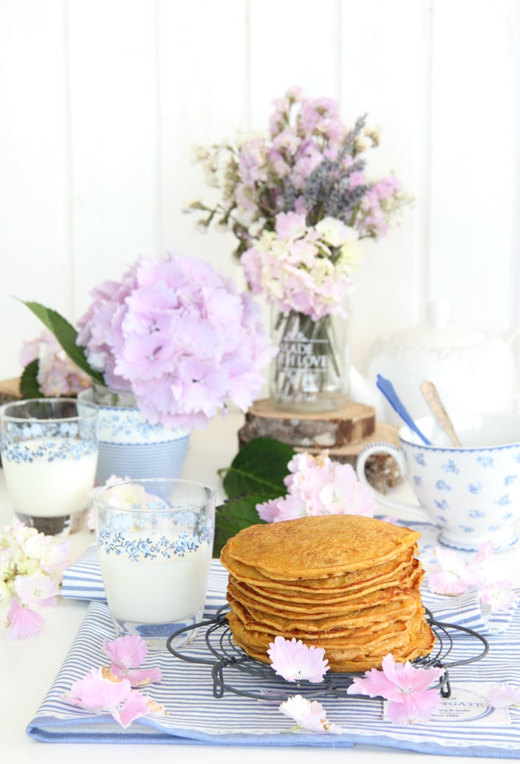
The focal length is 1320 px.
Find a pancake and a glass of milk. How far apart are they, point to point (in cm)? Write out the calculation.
Pancake: at (329, 589), depth ≈ 67.5 cm
Glass of milk: at (155, 556), depth ≈ 72.9 cm
Offset across the image ≈ 9.4 cm
Depth offset = 72.9 − 67.5 = 5.4 cm
Distance = √(offset across the image² + depth offset²) = √(9.4² + 5.4²) = 10.8 cm
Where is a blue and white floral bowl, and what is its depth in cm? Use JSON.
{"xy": [135, 444], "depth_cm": 96.5}
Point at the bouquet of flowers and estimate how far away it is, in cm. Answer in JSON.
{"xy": [301, 225], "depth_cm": 98.1}
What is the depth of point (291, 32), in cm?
124.4
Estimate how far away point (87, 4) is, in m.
1.258
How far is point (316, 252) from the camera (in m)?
0.978
